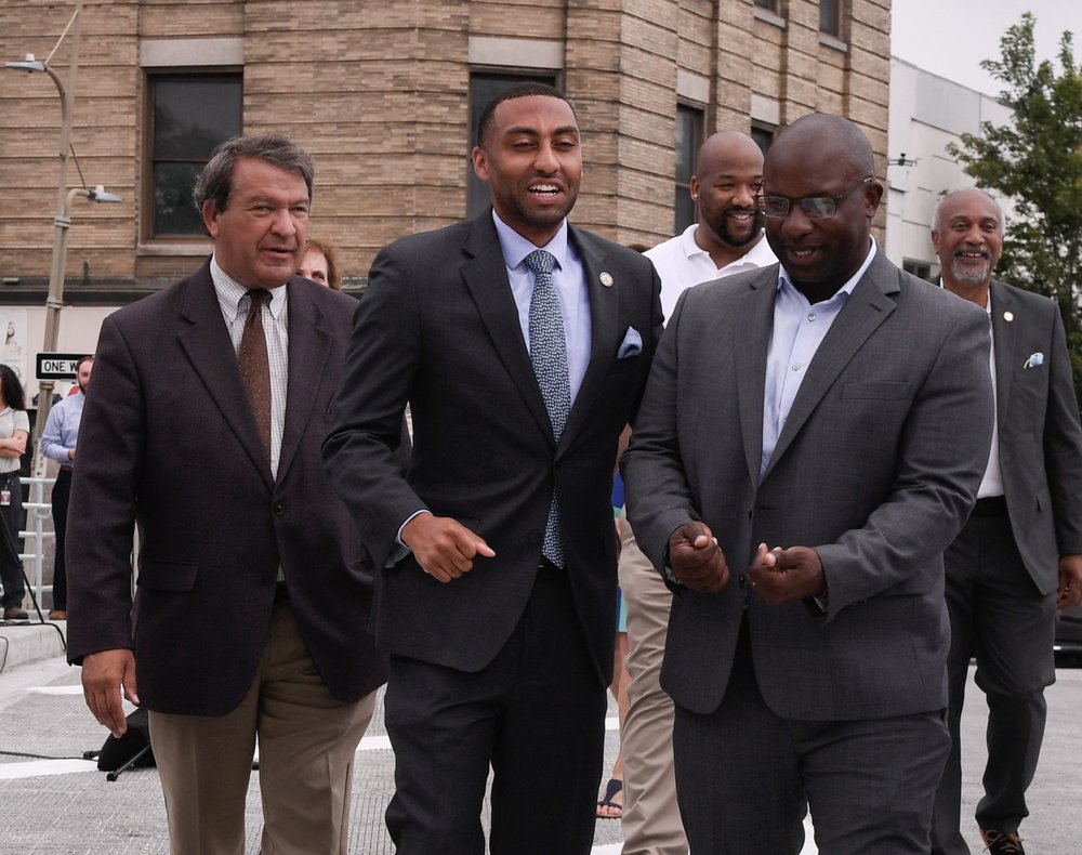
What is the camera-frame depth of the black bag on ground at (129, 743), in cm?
816.4
